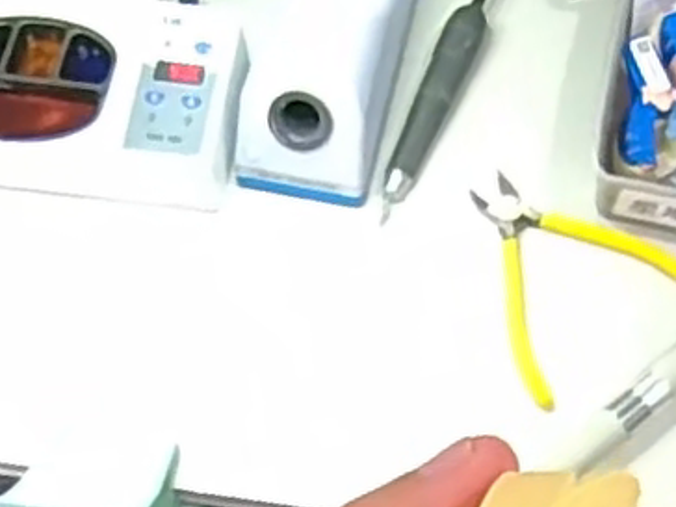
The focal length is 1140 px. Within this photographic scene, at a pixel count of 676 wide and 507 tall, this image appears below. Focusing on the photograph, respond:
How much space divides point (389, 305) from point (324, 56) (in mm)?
161

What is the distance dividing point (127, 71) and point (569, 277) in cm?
30.4

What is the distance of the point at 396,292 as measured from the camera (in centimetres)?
71.3

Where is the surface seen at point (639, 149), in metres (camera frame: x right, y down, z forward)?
(0.190, -0.065, 0.708)

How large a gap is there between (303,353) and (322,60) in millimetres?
182

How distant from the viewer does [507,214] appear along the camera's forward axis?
0.716m

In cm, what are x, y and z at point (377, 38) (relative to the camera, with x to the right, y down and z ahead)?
(2.5, -13.6, 71.6)

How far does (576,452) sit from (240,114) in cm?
28.5

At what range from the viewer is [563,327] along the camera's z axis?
2.259ft

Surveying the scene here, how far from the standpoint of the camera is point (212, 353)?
2.297 feet

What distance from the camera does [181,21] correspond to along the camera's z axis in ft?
2.343

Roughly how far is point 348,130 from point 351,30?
74mm

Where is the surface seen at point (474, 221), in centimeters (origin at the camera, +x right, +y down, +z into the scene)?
(8.6, -2.0, 71.6)

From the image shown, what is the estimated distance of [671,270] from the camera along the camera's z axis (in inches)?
27.72

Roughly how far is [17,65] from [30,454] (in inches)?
9.90

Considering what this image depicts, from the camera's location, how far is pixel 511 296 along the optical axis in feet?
2.284

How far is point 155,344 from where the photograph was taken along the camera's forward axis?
699 millimetres

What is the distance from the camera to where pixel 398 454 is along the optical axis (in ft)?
2.209
